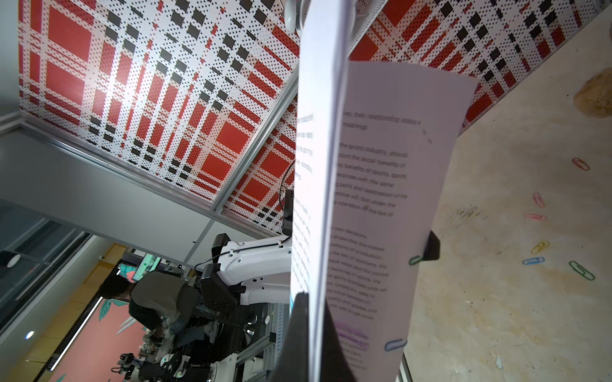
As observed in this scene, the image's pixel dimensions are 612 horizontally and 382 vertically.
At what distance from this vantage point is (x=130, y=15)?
17.53 inches

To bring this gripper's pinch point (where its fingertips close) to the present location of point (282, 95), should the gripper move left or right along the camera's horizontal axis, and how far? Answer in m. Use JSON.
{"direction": "left", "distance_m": 0.063}

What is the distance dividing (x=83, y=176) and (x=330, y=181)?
3.019ft

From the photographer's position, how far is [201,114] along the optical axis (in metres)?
0.57

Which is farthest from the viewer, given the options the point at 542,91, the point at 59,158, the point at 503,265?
the point at 59,158

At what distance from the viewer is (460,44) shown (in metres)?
0.51

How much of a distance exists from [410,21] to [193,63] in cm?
50.1

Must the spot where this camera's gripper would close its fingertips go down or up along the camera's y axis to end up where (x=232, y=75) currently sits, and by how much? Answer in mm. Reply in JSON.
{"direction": "up", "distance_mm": 304}

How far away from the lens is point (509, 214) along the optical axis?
40.7 cm

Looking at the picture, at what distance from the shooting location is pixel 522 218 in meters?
0.39

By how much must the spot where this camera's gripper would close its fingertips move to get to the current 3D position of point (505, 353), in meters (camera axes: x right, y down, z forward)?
(0.305, 0.189, 0.236)

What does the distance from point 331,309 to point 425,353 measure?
43.0cm

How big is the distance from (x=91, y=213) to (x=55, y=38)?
1.786 ft

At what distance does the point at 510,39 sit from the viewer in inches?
19.85

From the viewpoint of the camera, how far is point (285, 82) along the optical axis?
1.741ft

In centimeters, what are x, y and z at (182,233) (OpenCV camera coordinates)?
(-50.0, 17.0, 85.3)

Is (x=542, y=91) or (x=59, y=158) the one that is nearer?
(x=542, y=91)

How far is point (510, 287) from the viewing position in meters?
0.36

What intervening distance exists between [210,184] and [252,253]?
41.1 centimetres

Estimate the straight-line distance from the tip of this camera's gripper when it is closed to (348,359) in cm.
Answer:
7.8

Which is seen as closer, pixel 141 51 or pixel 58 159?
pixel 141 51

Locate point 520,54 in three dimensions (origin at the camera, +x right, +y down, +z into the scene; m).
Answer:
(0.520, -0.305, 0.523)

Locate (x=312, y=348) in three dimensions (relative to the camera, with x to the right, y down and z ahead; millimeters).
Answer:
(1, 49, 70)

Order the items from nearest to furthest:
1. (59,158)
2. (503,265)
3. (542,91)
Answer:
(503,265) < (542,91) < (59,158)

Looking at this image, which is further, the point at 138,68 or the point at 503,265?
the point at 138,68

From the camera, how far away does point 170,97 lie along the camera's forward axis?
54.1cm

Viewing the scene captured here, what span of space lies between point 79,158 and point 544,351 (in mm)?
1060
